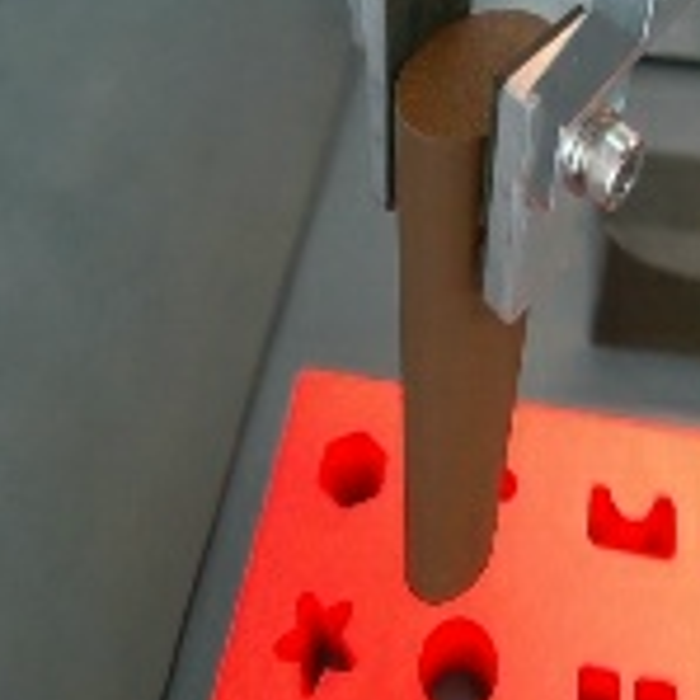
### Which is nearer to the camera, would you say: the spot at <44, 298> or the spot at <556, 7>? Answer in JSON.
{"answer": "spot at <44, 298>"}

### How far does the camera sit from the spot at <678, 425> in mm? Answer in JSON.
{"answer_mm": 424}

### Is it the spot at <119, 552> or the spot at <481, 613> that's farther from the camera? Answer in JSON.
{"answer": "spot at <119, 552>"}

### Which has the larger distance to the camera, the spot at <246, 321> or the spot at <683, 68>? Answer in JSON.
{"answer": "spot at <683, 68>"}

